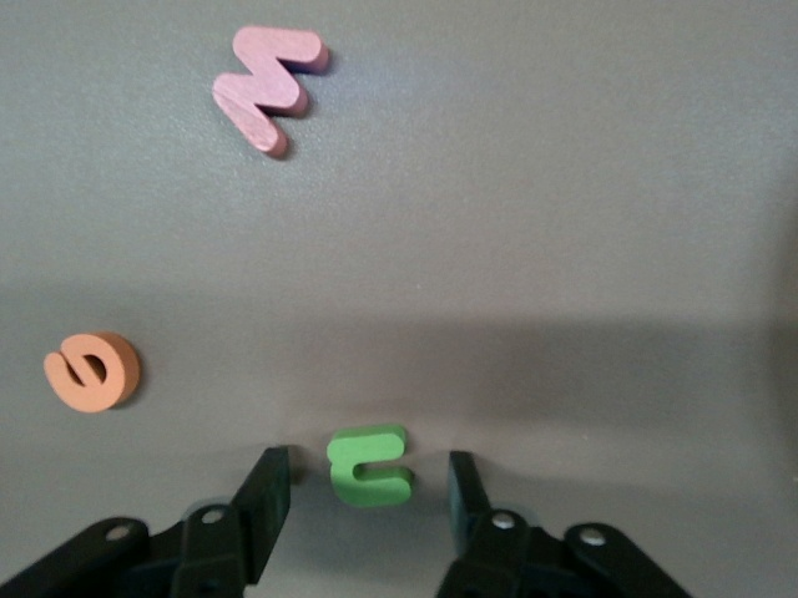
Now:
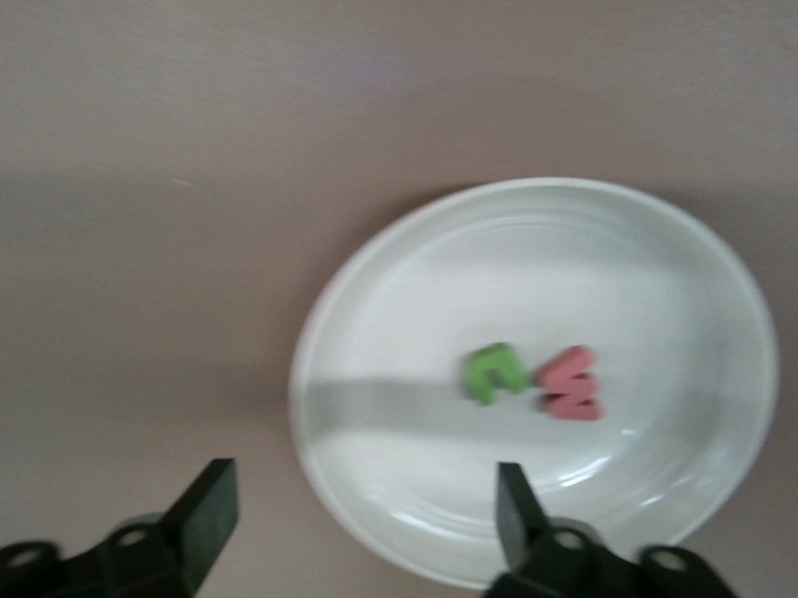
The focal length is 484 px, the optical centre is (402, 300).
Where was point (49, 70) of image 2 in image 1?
out of view
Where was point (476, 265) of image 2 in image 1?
out of view
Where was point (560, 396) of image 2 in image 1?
out of view
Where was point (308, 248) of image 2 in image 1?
out of view
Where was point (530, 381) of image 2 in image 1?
out of view
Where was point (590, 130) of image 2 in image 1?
out of view
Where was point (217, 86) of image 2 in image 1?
out of view
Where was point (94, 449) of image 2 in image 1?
[423, 400]
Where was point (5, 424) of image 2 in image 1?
[288, 349]
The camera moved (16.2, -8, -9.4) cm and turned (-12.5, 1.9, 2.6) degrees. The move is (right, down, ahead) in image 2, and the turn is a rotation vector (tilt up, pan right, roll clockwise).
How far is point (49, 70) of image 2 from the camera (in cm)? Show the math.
Match in image 1: out of view, so can't triangulate
Estimated depth ≈ 18.9 cm
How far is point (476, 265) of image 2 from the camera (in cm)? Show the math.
Match in image 1: out of view, so can't triangulate
Estimated depth ≈ 20.2 cm
